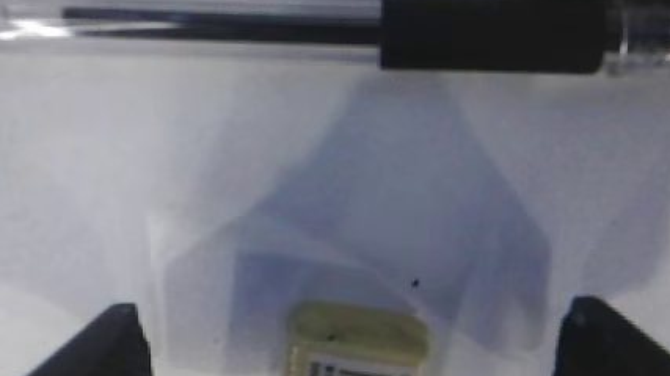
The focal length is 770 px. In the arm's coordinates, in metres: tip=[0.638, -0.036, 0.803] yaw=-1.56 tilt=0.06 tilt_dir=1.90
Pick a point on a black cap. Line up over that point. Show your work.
Black cap: at (495, 32)
Spot straight below the gripper: (347, 321)
Error right in the picture: about 0.020 m
Error up in the picture: about 0.047 m
Picture right, in the arm's axes = (cos(yaw), sin(yaw)) = (cos(-1.56), sin(-1.56)) = (0.011, -1.000)
Picture up, in the arm's axes = (-sin(yaw), cos(yaw)) = (1.000, 0.011)
Move = error right * picture right + error up * picture up = 0.020 * (0.011, -1.000) + 0.047 * (1.000, 0.011) = (0.047, -0.019) m
Target = tip + move = (0.638, -0.036) + (0.047, -0.019) = (0.685, -0.055) m
Distance to move = sqrt(0.047^2 + (-0.019)^2) = 0.051 m
Lined up before moving (within 0.02 m)? 0.051 >= 0.02, so no
